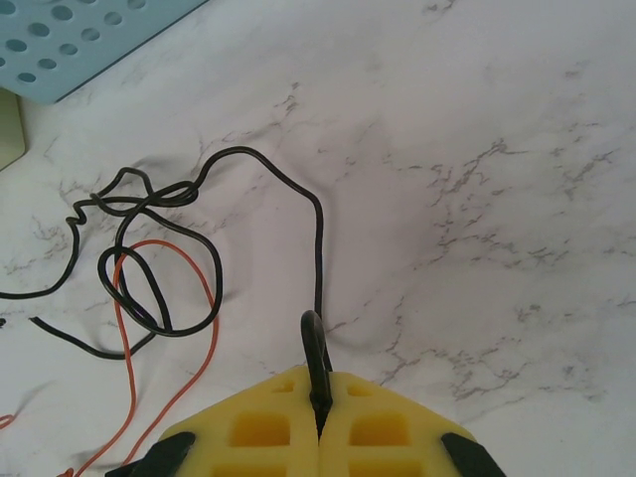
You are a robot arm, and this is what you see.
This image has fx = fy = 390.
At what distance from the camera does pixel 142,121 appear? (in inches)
8.1
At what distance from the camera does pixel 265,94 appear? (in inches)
7.3
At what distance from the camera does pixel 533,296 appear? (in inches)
5.3
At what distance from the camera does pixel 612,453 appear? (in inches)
4.8
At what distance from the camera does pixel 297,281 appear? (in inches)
6.5
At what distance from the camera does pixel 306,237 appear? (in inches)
6.5
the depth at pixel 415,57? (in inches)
6.4
